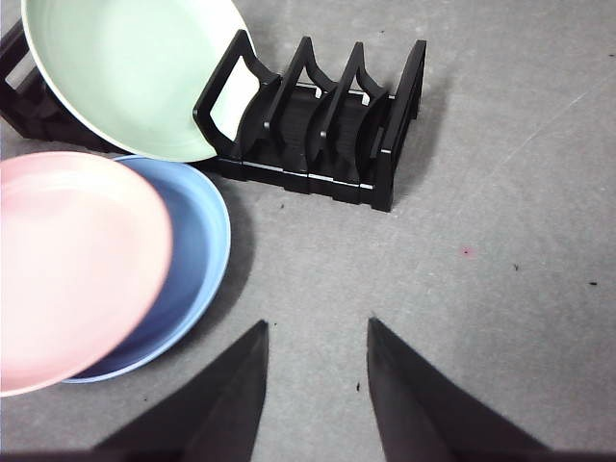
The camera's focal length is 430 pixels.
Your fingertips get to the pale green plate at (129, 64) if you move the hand 0.160 meters to the left, 0.069 meters up and 0.296 meters forward.
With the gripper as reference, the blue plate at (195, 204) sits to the left.
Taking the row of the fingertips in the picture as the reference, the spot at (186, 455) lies below it.
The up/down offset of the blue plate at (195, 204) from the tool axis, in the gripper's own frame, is 0.044 meters down.
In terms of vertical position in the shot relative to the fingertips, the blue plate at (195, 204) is further up.
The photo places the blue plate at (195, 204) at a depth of 0.377 meters.
